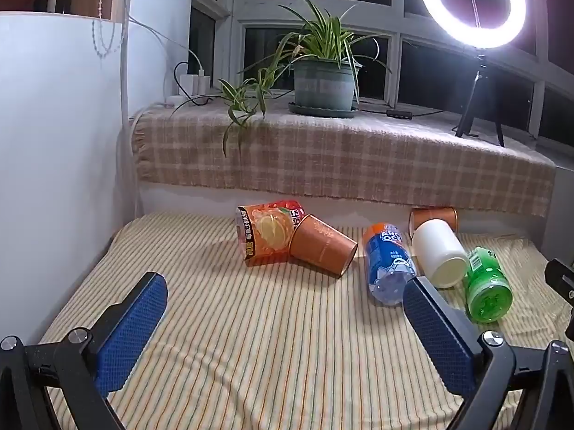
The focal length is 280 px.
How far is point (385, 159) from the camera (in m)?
0.471
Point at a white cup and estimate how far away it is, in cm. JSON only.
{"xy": [440, 250], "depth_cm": 35.4}
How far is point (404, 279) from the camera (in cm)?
31.7
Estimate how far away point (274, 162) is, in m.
0.495
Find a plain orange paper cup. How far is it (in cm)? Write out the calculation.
Position in the image: (321, 246)
Opposite edges: (294, 232), (351, 260)
Size in pixels = sqrt((351 - 294)**2 + (260 - 232)**2) = 64 px
Physical size ~ 9.0 cm
Depth = focal length * physical size / size in pixels = 280 * 9.0 / 64 = 39.4 cm
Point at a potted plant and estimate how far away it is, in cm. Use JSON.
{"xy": [323, 82], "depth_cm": 52.5}
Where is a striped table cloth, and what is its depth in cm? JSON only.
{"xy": [263, 356], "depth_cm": 26.6}
